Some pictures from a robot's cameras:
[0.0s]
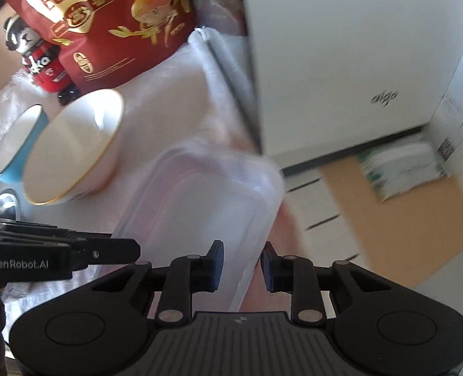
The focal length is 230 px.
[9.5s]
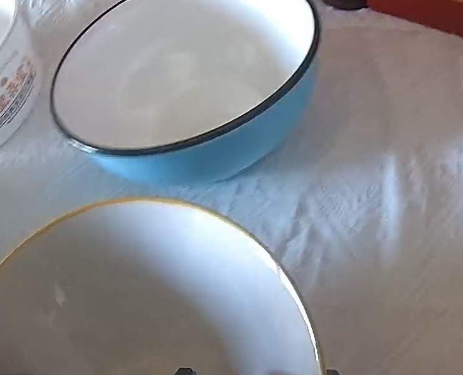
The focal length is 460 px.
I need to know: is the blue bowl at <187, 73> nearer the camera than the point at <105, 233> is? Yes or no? No
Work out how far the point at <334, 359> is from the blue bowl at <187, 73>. 184 mm
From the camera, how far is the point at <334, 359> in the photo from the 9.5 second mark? 193 mm
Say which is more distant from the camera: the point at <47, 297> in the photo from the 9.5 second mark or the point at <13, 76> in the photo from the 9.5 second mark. The point at <13, 76> in the photo from the 9.5 second mark
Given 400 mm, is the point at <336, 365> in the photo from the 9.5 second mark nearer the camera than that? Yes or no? Yes
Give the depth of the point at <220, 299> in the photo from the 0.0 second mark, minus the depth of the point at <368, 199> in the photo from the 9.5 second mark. -95 mm
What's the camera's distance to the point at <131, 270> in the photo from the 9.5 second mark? 166 mm
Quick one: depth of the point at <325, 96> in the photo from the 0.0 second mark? 139 mm
